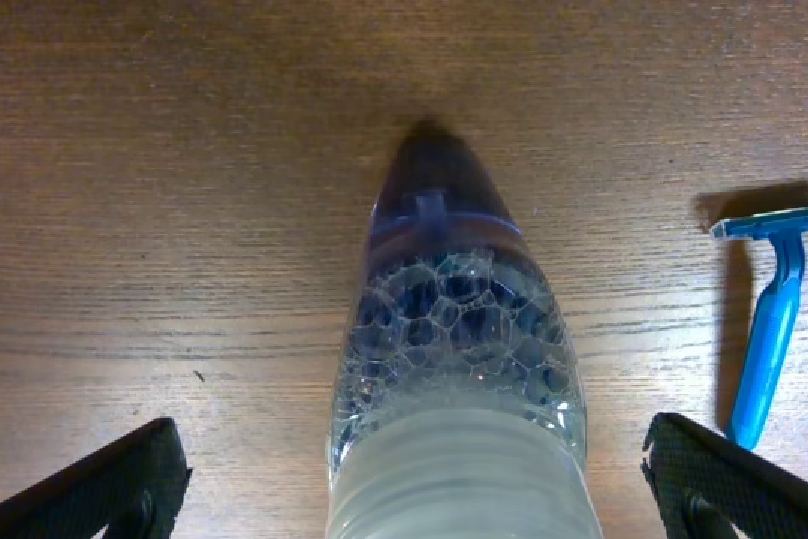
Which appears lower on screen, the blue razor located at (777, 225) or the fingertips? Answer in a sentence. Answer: The fingertips are lower in the image.
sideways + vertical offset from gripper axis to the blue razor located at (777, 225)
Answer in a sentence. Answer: Centering the claw on the blue razor located at (777, 225) means moving it 124 mm right and 13 mm up.
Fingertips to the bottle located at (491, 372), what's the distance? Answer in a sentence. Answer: Measured at the fingertips, my distance to the bottle located at (491, 372) is 27 mm.
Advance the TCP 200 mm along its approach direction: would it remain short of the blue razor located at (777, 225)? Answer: nope
